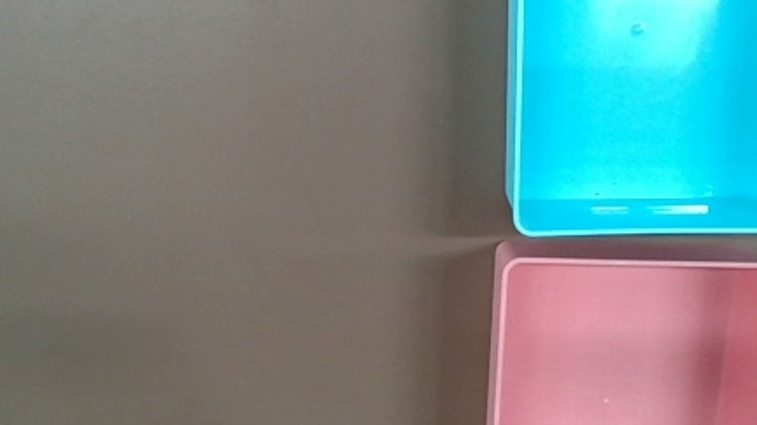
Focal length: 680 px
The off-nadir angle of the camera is 11 deg.
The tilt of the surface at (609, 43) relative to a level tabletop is 0 deg.
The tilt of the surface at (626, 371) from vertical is 90 deg.
